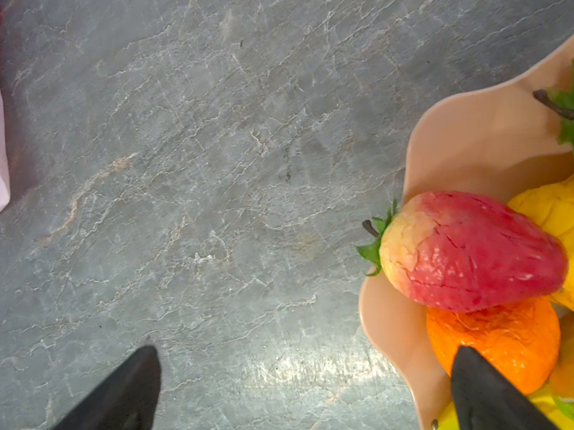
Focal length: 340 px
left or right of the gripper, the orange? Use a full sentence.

The orange is positioned to the gripper's right.

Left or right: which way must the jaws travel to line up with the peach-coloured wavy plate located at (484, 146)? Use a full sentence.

Aligning the TCP with the peach-coloured wavy plate requires a shift to the right.

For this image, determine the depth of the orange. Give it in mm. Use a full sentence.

In this image, the depth of the orange is roughly 151 mm.

